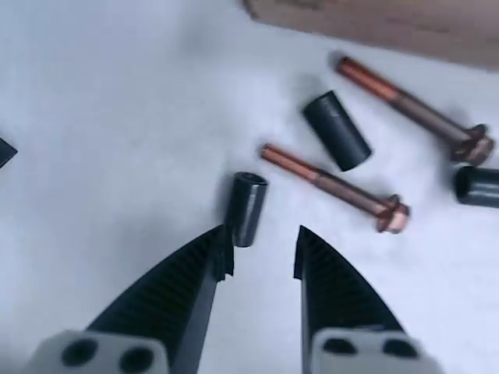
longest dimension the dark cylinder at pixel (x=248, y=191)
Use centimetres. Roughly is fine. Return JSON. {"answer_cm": 4}
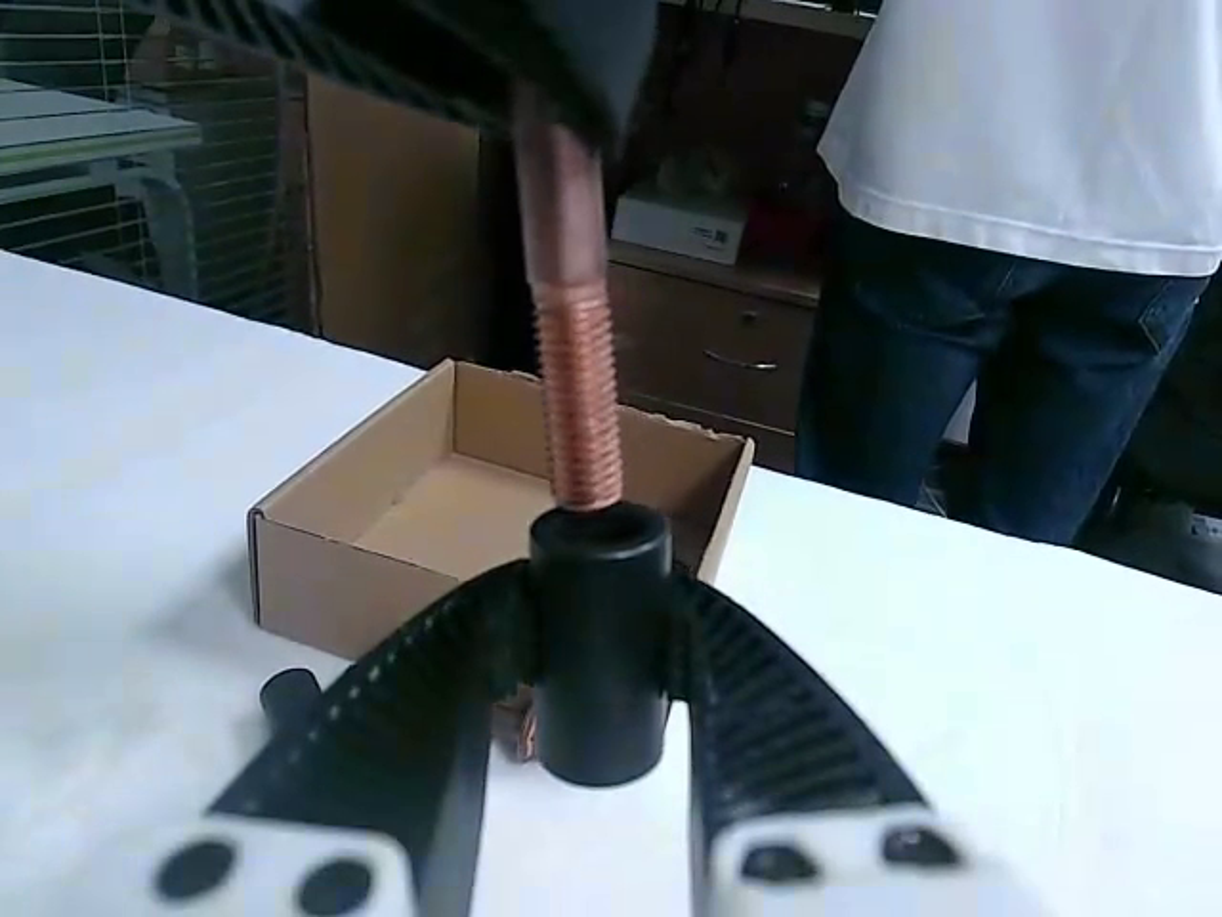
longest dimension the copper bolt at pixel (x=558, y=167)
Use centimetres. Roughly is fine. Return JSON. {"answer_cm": 5}
